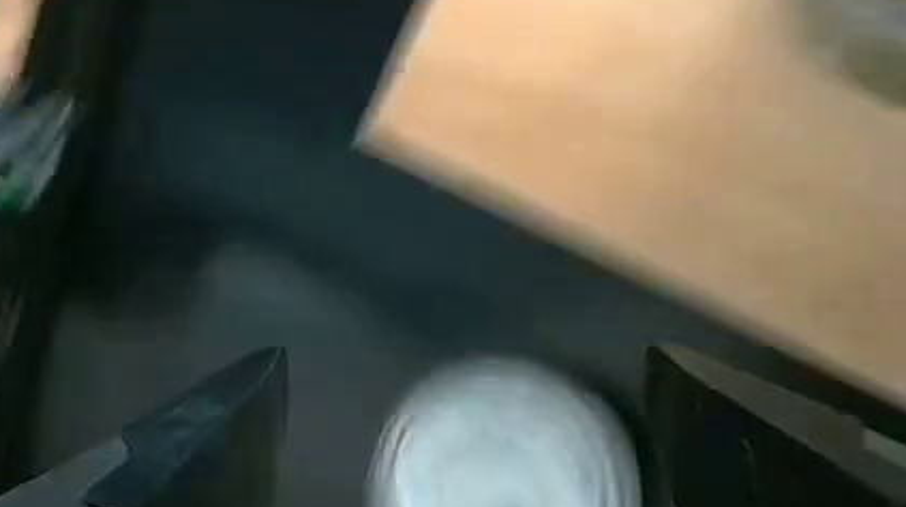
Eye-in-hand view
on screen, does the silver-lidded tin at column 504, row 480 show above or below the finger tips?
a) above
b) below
b
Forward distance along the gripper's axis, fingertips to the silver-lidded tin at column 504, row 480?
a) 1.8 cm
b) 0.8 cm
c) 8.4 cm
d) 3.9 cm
c
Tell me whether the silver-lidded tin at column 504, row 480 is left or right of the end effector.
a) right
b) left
a
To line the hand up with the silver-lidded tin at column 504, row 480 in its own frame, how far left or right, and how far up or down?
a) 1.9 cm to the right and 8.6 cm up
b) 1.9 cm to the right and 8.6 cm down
b
